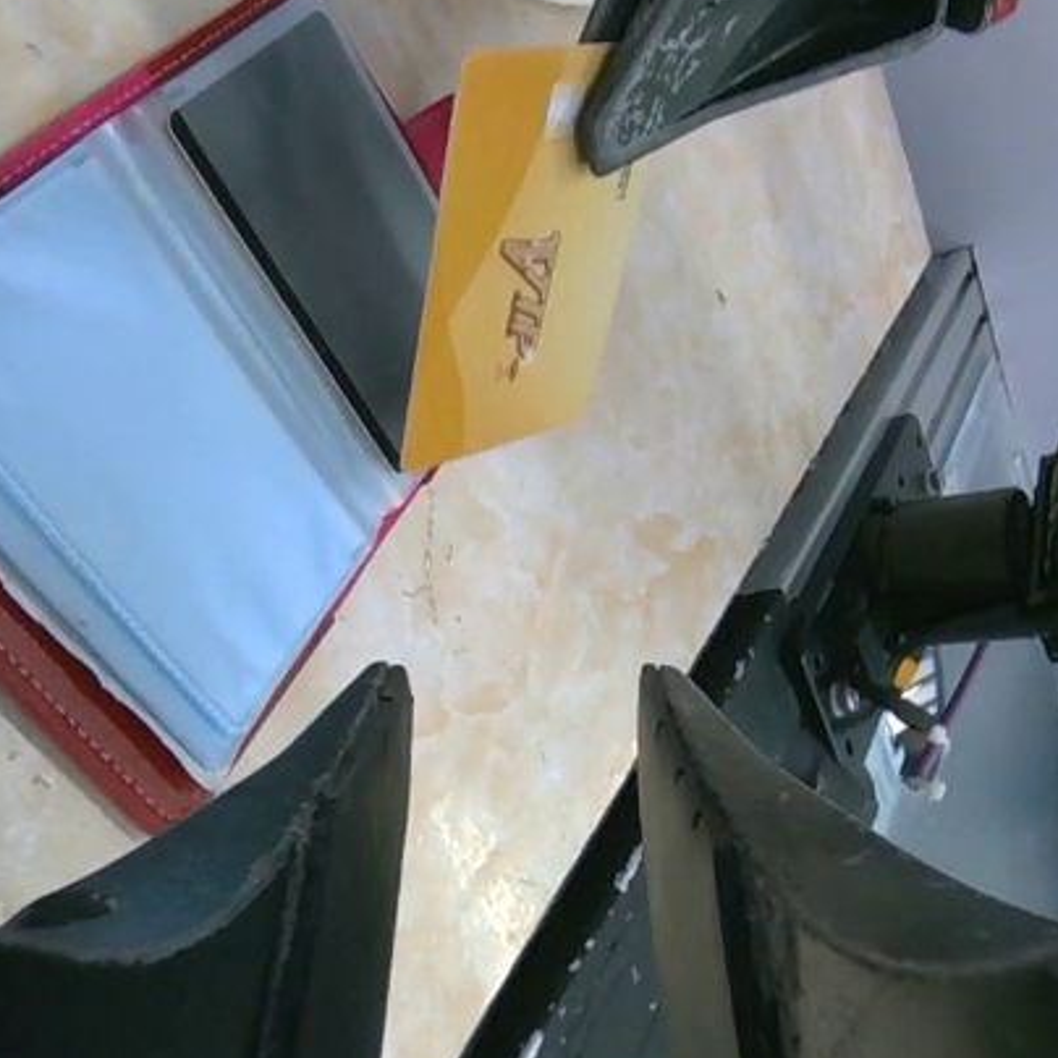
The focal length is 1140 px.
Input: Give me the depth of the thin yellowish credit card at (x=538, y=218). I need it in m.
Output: Maybe 0.217 m.
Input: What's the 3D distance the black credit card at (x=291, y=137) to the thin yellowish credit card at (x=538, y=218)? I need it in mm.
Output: About 55 mm apart.
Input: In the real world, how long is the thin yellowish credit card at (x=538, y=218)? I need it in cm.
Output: close to 7.9 cm
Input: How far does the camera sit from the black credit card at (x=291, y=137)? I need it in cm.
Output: Depth: 22.9 cm.
